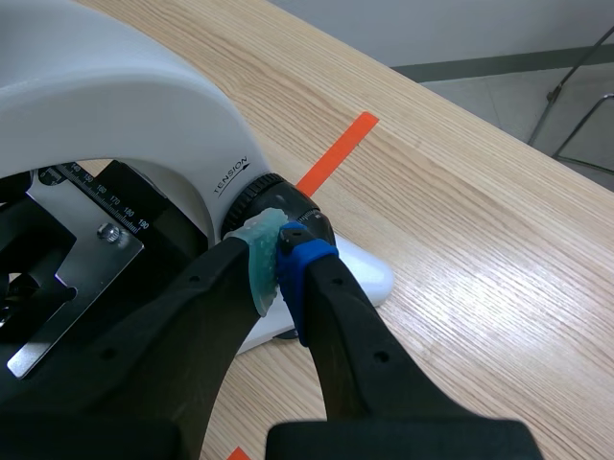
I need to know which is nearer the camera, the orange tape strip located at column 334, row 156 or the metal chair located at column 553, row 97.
Looks like the orange tape strip.

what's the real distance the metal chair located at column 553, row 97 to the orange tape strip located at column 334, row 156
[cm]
Close to 125.8cm.

